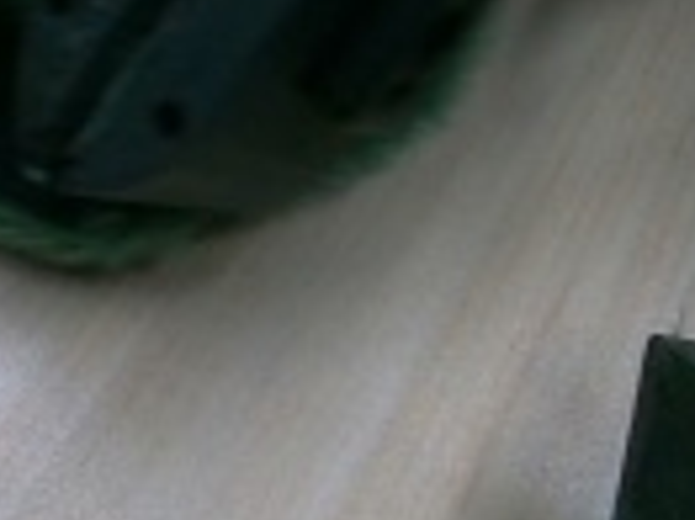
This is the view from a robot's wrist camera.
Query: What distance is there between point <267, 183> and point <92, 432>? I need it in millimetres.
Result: Roughly 29 mm.
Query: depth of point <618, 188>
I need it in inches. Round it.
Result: The depth is 5 in.
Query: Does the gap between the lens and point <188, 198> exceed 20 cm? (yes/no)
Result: no
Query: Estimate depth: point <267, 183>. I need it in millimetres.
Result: Looks like 102 mm.
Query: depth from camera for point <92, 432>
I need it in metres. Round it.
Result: Around 0.11 m.
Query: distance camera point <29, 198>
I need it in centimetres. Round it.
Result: The camera is 11 cm from point <29, 198>.
